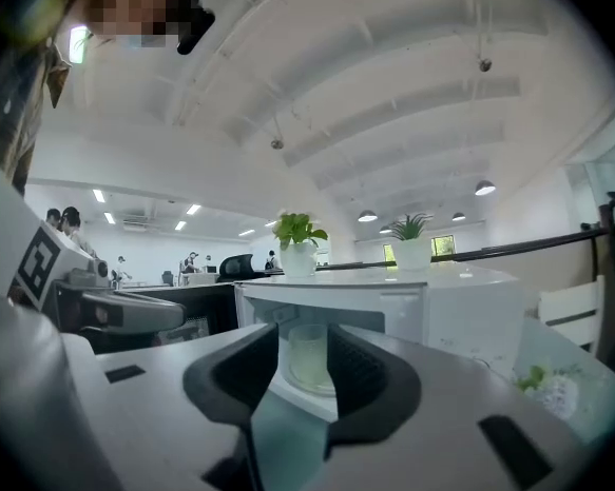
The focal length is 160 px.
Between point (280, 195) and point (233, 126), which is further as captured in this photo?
point (280, 195)

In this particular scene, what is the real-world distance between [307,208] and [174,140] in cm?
366.2

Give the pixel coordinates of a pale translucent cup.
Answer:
(308, 367)

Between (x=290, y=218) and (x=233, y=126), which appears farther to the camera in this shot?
(x=233, y=126)

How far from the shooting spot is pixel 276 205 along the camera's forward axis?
13.218 feet

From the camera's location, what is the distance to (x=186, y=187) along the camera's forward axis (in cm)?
232.4

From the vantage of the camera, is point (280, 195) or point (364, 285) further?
point (280, 195)

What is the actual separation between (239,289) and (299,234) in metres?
0.173

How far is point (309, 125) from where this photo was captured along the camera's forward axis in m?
2.573

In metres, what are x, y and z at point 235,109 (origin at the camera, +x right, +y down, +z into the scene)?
(-1.194, -2.302, 2.050)

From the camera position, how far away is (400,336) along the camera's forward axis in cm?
14.0

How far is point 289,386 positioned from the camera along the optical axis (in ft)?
0.823

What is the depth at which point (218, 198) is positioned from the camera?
2.901m

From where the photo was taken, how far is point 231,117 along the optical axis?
7.214 feet

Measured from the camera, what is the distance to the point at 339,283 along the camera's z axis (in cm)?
18.9

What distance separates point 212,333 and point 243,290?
11.5 cm

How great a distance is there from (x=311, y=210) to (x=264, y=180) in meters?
1.786

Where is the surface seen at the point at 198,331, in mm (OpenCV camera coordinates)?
(-220, 174, 260)
